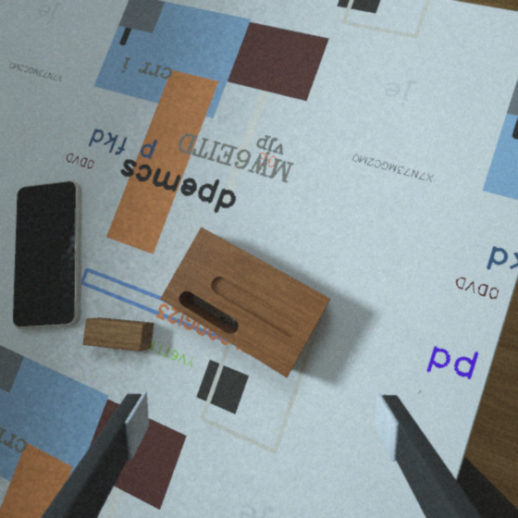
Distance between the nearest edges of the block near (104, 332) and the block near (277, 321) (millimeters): 30
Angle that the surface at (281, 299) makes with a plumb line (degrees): 90
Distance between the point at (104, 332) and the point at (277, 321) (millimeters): 156
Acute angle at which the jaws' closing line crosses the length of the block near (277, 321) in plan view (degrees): 30
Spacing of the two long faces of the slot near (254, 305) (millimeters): 14
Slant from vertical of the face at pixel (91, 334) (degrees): 90
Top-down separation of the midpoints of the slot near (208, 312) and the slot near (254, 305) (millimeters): 39
